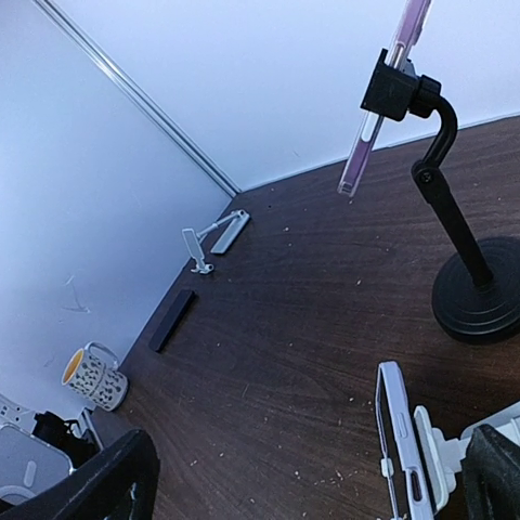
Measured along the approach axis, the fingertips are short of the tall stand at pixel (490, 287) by 19.5 centimeters.
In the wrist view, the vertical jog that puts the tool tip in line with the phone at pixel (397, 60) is 11.4 centimeters up.
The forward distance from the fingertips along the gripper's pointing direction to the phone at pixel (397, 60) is 13.4 centimeters.
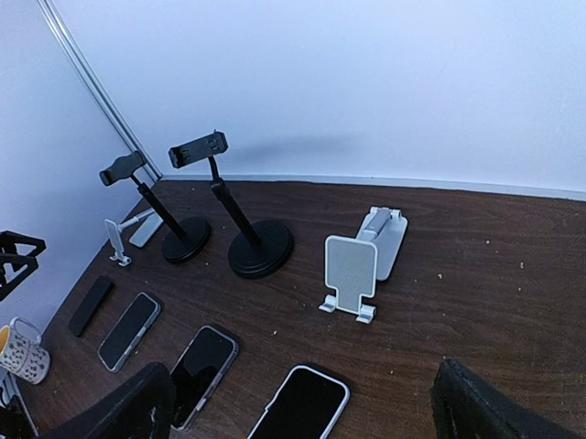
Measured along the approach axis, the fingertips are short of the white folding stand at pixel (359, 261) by 23.4 centimeters.
